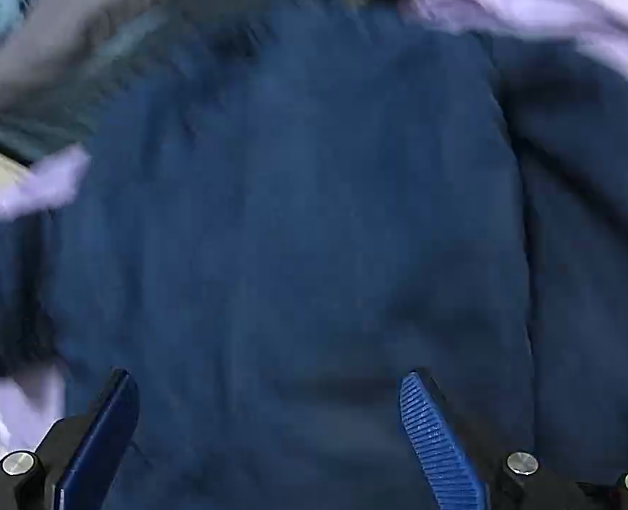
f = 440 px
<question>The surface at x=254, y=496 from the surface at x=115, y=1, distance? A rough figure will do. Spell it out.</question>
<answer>eight hundred eighty-five millimetres</answer>
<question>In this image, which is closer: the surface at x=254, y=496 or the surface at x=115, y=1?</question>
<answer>the surface at x=254, y=496</answer>
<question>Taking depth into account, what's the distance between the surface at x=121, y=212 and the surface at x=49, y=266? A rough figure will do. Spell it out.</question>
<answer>one hundred five millimetres</answer>
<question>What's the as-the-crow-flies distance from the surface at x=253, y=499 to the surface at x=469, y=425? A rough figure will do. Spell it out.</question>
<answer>two hundred twenty-four millimetres</answer>
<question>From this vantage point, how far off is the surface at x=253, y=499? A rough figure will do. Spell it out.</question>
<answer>two hundred fifty-six millimetres</answer>
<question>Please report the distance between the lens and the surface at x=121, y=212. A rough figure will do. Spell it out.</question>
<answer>three hundred eighty millimetres</answer>
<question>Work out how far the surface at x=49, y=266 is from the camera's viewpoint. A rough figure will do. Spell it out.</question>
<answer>three hundred eighty-nine millimetres</answer>
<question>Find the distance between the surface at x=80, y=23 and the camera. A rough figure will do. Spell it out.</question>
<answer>seven hundred eighty-eight millimetres</answer>
